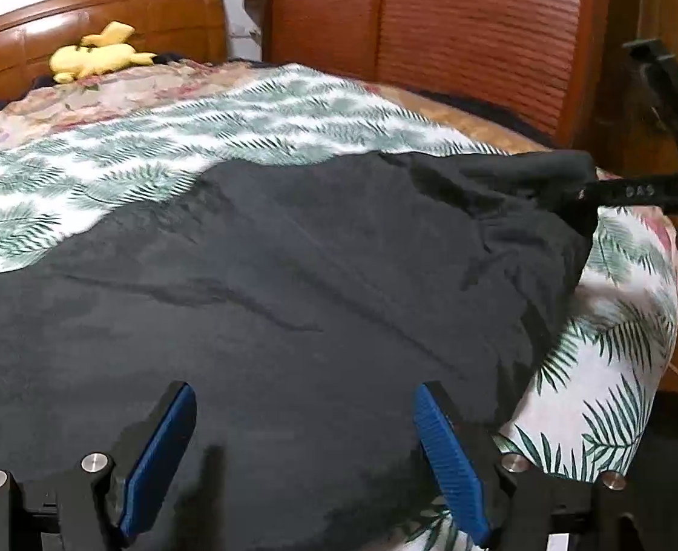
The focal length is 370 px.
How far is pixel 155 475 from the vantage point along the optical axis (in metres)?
0.070

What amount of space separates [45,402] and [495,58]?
1005mm

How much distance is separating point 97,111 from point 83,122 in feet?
0.432

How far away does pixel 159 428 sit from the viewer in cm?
7.9

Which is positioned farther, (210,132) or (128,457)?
(210,132)

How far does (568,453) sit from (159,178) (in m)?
0.509

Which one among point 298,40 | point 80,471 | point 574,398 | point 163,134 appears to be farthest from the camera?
point 298,40

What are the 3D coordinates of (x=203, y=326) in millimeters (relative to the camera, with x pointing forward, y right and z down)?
(183, -70, 26)

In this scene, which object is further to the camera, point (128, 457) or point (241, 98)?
point (241, 98)

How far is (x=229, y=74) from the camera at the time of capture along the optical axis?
1.158m

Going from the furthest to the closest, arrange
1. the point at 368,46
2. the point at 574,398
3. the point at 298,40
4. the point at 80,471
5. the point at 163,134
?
the point at 298,40 > the point at 368,46 > the point at 163,134 > the point at 574,398 > the point at 80,471

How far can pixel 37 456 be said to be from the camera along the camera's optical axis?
0.351ft

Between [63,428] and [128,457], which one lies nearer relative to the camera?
[128,457]

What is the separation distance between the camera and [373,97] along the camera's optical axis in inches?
30.62

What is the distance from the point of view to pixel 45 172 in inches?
17.81

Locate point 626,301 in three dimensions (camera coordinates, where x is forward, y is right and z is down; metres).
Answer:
(0.302, 0.299, 0.021)

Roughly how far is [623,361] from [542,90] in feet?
2.319

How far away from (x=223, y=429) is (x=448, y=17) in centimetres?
105.3

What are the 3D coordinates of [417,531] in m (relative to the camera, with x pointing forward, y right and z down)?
(0.132, 0.037, 0.110)

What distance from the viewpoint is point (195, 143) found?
1.813 feet

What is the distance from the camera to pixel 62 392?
0.141 meters

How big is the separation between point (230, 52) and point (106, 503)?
2.075 meters

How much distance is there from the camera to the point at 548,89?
2.212 ft
